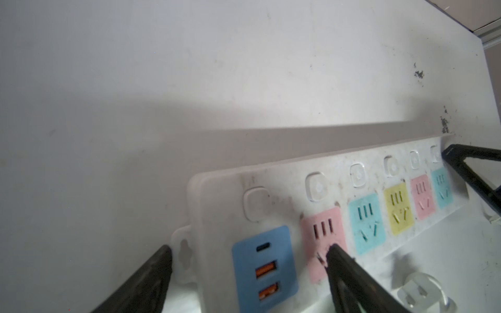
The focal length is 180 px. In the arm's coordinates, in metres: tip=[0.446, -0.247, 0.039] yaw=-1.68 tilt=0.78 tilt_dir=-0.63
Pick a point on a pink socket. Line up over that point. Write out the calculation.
Pink socket: at (322, 230)
Where the gripper would land: (247, 254)
Offset right in the image: about 0.039 m
Offset up in the image: about 0.010 m
Image right, in the arm's axes = (cos(yaw), sin(yaw)) = (cos(-1.68), sin(-1.68)) = (-0.109, -0.994)
Image up, in the arm's axes = (-sin(yaw), cos(yaw)) = (0.994, -0.109)
Move = offset right * image right + offset up * image up = 0.039 * (-0.109, -0.994) + 0.010 * (0.994, -0.109) = (0.006, -0.040) m
Target = tip + move = (0.446, -0.247) + (0.006, -0.040) = (0.452, -0.287) m
Length of the move = sqrt(0.006^2 + (-0.040)^2) = 0.040 m
Already lined up (within 0.02 m)? 0.040 >= 0.02, so no
